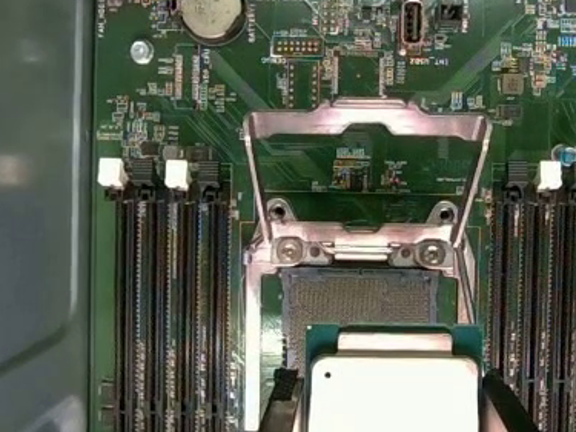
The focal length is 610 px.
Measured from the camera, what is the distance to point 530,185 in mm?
190

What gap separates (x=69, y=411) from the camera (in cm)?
21.4

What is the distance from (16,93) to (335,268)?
4.25 inches

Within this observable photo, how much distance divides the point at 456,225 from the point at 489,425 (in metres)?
0.077

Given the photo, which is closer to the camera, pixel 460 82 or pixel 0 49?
pixel 0 49

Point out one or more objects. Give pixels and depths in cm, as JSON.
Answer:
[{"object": "socket", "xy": [355, 299], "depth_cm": 20.2}, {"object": "round coin battery", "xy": [212, 6], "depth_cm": 20.0}, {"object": "motherboard", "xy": [324, 76], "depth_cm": 20.4}]

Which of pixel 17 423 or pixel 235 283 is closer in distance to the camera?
pixel 17 423

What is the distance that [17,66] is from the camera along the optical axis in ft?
0.565

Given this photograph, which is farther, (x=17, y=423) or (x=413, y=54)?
(x=413, y=54)

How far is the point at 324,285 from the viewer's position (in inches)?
8.01

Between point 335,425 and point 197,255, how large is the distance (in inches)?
3.24

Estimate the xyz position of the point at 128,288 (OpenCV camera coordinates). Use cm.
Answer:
(-5.3, 2.4, 21.3)

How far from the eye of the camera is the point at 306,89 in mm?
205

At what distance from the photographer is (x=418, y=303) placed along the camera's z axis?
20.1 cm

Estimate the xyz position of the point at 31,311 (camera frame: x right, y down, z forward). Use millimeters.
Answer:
(-74, 27, 185)

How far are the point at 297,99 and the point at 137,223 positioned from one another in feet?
0.223

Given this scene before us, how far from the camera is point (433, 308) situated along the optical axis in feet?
0.661

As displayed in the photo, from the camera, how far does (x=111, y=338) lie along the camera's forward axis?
21.6 cm
